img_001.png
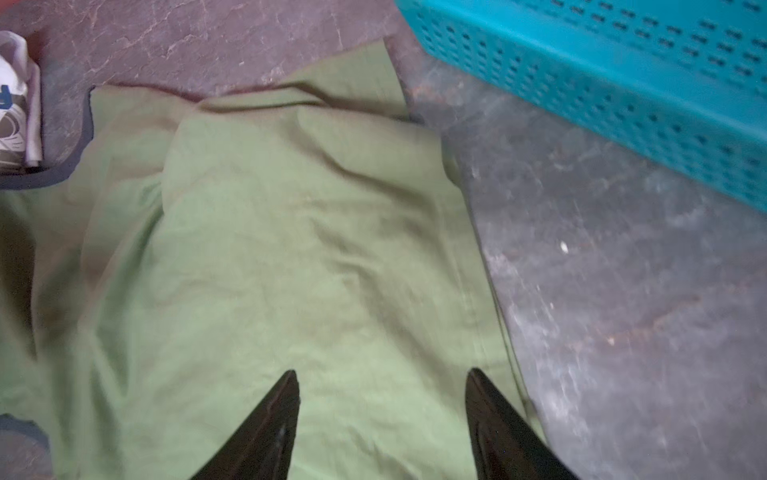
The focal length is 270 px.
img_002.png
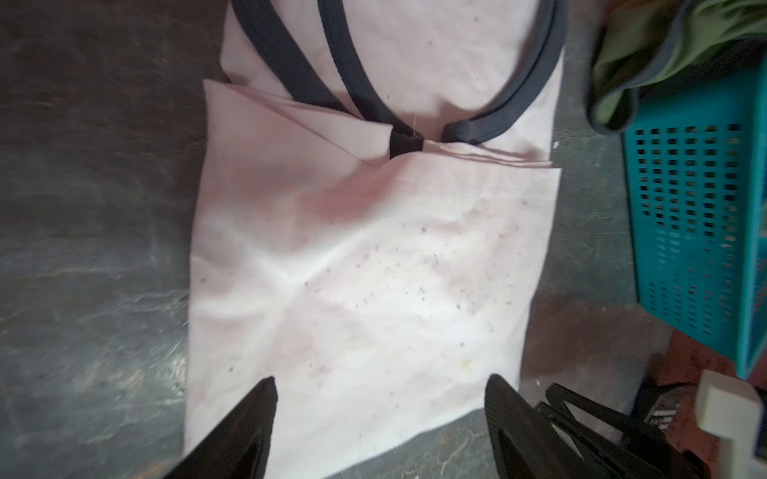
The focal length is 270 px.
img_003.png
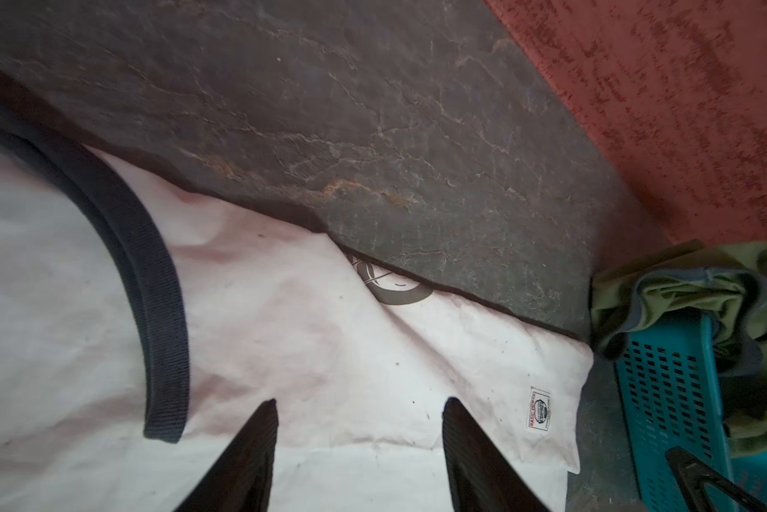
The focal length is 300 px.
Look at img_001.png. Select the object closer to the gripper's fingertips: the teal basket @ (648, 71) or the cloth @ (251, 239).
teal basket
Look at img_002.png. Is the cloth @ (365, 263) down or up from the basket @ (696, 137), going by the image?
down
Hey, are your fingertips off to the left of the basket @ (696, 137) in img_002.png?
yes
